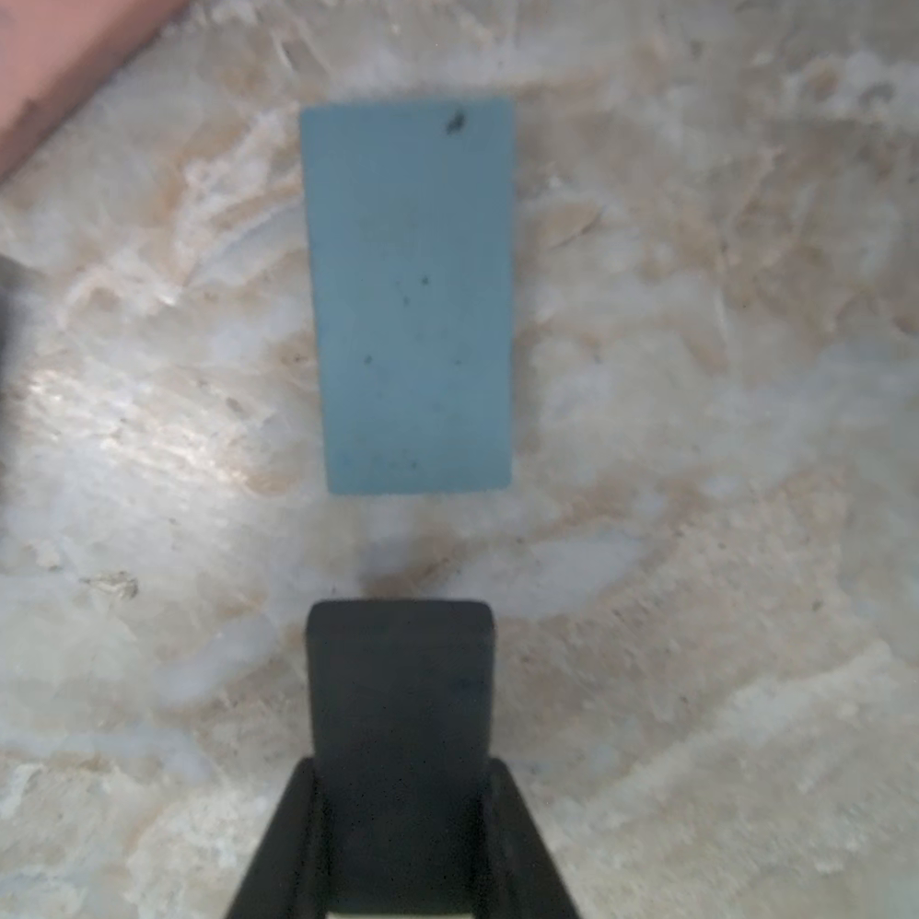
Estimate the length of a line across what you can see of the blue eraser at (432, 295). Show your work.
Physical span ≈ 2.4 cm
Edge pixels: (313, 301), (513, 291)
Span in the image = √((513 - 313)² + (301 - 291)²) = 200 px
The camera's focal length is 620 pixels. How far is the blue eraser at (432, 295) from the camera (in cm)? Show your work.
Distance = focal length · physical span / span in the image = 620 · 2.4 / 200 = 7.4 cm
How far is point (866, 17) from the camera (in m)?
0.075
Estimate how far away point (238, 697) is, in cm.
10.4
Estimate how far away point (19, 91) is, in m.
0.070
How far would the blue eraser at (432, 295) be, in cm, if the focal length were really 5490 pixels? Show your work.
Distance = focal length · physical span / span in the image = 5490 · 2.4 / 200 = 65.9 cm
